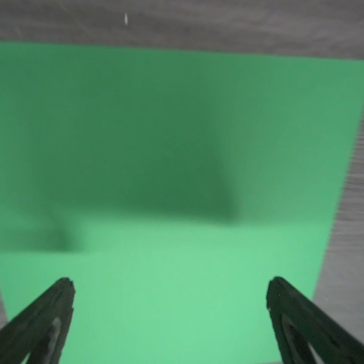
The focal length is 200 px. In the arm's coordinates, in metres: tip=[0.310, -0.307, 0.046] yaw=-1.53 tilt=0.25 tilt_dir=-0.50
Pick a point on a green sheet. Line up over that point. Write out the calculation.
Green sheet: at (154, 141)
Where the gripper would land: (159, 255)
Offset right in the picture ≈ -0.002 m
Offset up in the picture ≈ 0.062 m
Picture right, in the arm's axes = (cos(yaw), sin(yaw)) = (cos(-1.53), sin(-1.53)) = (0.041, -0.999)
Picture up, in the arm's axes = (-sin(yaw), cos(yaw)) = (0.999, 0.041)
Move = offset right × picture right + offset up × picture up = -0.002 × (0.041, -0.999) + 0.062 × (0.999, 0.041) = (0.062, 0.005) m
Target = tip + move = (0.310, -0.307) + (0.062, 0.005) = (0.372, -0.302) m
Distance to move = √(0.062² + 0.005²) = 0.062 m
Lined up before the move (within 0.02 m)? 0.062 ≥ 0.02, so no
